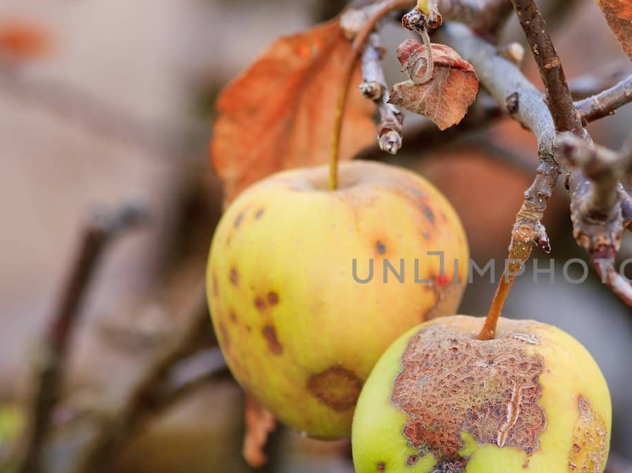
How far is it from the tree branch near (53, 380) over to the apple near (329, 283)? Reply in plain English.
Around 19.5 centimeters, point to point.
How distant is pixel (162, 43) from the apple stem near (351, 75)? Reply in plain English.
About 92.4 centimeters.
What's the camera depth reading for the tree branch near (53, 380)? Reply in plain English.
Around 47.2 centimeters.
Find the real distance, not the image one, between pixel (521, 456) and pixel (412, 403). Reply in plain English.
About 2.5 centimeters.
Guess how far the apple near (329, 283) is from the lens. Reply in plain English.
31.5 centimeters.
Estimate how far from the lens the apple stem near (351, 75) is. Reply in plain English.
Looks like 32.7 centimeters.
